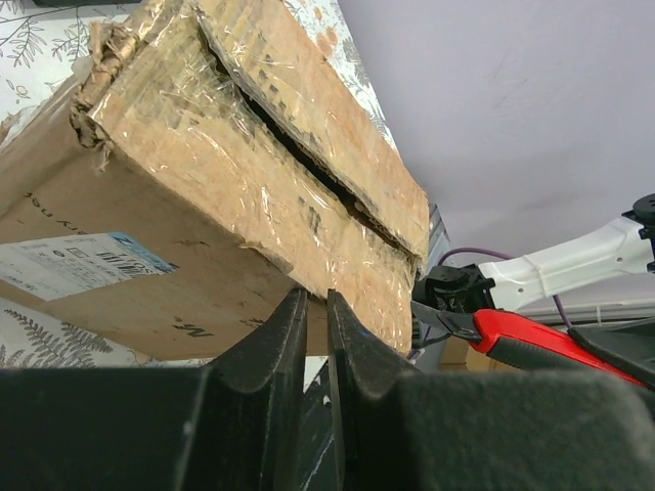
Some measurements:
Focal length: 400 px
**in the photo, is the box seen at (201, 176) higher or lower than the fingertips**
higher

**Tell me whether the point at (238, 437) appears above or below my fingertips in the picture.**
below

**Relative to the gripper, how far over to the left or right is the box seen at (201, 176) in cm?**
left by 3.2 cm

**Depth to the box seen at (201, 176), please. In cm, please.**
around 11.4 cm

